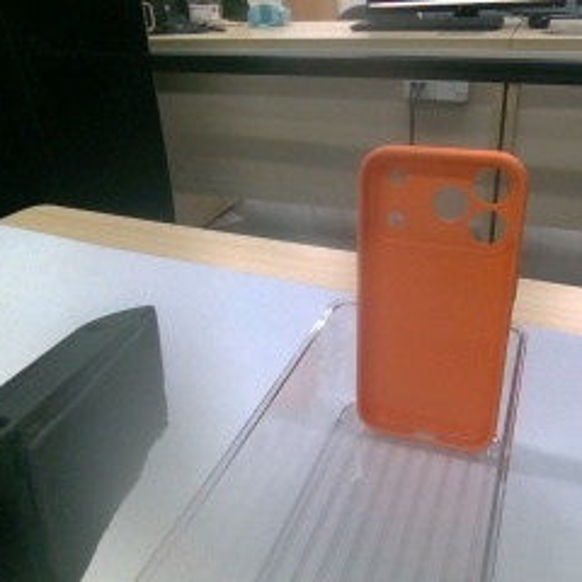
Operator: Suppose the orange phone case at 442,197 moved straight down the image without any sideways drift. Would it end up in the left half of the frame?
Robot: no
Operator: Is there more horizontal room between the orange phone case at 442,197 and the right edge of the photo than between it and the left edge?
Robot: no
